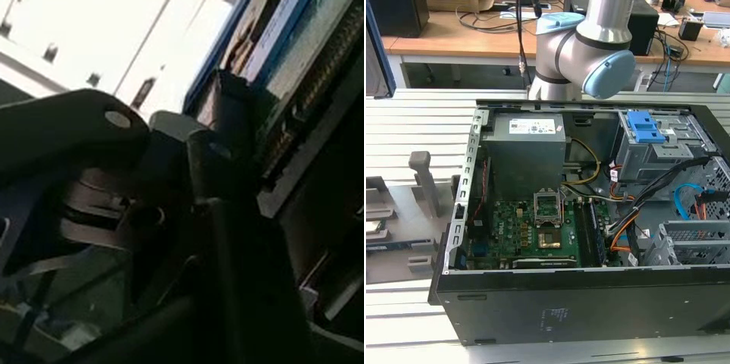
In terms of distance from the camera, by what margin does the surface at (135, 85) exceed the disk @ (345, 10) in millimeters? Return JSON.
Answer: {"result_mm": 416}
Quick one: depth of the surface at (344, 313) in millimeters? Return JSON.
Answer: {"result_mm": 120}
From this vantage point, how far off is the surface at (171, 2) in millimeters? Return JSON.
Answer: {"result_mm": 485}
